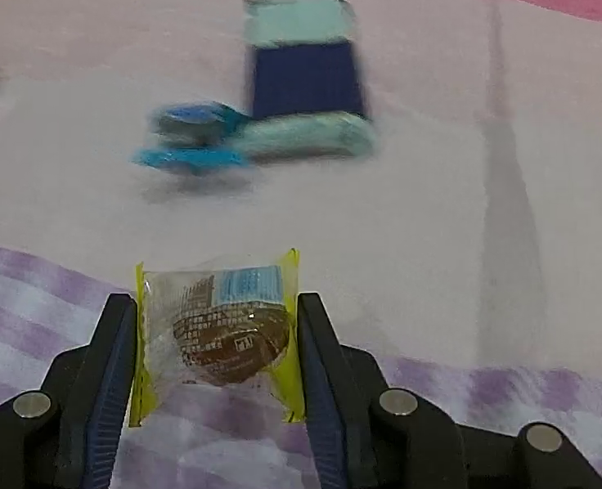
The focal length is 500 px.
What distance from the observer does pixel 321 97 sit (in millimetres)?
212

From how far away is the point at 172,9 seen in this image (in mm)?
299

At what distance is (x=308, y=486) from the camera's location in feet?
0.451

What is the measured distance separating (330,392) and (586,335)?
0.380ft

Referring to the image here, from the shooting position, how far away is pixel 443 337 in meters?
0.163

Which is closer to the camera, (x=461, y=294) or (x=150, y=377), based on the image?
(x=150, y=377)

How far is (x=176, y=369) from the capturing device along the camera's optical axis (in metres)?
0.107

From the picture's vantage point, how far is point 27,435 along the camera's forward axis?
0.224 ft

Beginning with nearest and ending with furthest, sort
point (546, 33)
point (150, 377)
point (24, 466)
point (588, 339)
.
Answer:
point (24, 466), point (150, 377), point (588, 339), point (546, 33)

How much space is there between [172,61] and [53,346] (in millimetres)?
172

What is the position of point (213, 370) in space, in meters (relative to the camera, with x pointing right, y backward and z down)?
(-0.018, -0.104, 0.027)

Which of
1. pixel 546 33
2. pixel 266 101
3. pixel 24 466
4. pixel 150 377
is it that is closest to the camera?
pixel 24 466

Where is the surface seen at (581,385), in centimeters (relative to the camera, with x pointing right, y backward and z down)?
(9.3, -14.3, 4.8)

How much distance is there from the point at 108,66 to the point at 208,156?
126 mm

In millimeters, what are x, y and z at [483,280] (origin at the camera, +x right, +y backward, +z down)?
(66, -173, 14)

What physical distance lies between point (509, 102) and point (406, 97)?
5.2cm

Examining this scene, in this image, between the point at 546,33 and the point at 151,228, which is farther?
the point at 546,33

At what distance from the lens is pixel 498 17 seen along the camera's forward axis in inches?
10.62

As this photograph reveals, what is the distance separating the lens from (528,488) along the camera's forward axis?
6.7 cm

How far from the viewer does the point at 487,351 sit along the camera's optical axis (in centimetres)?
15.8

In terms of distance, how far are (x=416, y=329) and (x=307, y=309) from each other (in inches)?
2.70

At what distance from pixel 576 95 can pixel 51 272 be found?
26.3cm

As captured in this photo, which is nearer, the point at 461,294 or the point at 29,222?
the point at 461,294
